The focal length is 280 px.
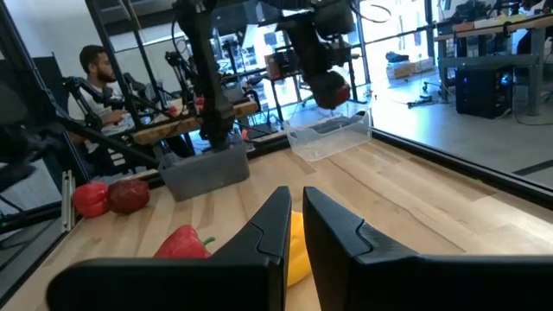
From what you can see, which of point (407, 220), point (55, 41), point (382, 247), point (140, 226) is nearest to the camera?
point (382, 247)

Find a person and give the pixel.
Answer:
(96, 69)

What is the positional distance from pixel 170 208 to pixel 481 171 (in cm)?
56.5

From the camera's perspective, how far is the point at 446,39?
3.218m

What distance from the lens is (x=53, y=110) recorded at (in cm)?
66.3

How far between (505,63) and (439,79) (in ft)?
3.320

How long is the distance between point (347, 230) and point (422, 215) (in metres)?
0.364

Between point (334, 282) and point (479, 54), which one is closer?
point (334, 282)

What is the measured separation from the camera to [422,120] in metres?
3.355

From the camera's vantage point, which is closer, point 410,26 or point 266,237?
point 266,237

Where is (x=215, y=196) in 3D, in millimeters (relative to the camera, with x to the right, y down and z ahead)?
(-126, 85, 600)

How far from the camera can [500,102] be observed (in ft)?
9.474

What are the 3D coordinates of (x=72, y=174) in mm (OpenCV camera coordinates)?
(-501, 43, 690)

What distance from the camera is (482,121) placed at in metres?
2.888

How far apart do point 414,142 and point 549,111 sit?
319.7 cm

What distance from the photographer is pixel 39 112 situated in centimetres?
65.2

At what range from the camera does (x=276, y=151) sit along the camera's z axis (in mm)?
779

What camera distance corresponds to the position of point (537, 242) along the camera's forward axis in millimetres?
296
